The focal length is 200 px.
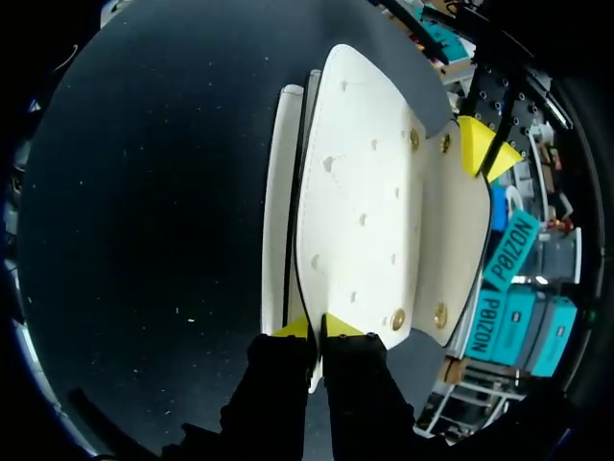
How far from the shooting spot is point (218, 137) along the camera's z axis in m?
0.100

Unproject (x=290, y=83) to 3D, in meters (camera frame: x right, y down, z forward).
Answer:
(-0.022, -0.122, 0.124)

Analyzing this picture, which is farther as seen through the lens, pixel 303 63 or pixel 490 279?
pixel 490 279

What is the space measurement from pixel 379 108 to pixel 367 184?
0.213ft

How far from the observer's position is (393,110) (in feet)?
0.453

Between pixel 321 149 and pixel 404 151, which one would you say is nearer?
pixel 321 149

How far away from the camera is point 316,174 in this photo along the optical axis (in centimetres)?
10.0

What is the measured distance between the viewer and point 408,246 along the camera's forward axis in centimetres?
16.4

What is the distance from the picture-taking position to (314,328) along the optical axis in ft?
0.323

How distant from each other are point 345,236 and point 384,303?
0.234 ft

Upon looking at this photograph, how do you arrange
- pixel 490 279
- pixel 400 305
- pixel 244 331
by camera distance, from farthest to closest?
pixel 490 279
pixel 400 305
pixel 244 331

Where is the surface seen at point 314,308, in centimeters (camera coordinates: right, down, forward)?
(-0.2, 3.8, 10.7)

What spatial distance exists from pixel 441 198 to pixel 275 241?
5.41 inches

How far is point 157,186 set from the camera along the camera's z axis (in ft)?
0.269

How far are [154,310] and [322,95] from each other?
0.498 ft

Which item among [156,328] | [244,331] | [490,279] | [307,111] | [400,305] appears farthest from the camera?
[490,279]

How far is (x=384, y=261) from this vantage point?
147 mm

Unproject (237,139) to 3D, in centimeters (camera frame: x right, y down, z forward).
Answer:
(-4.9, -6.1, 10.7)

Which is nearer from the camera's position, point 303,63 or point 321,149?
point 321,149

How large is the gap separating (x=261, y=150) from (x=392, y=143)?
3.91 inches

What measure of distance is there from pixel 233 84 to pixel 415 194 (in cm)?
17.3

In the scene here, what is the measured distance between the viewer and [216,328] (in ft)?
0.335

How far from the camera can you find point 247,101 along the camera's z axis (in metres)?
0.107
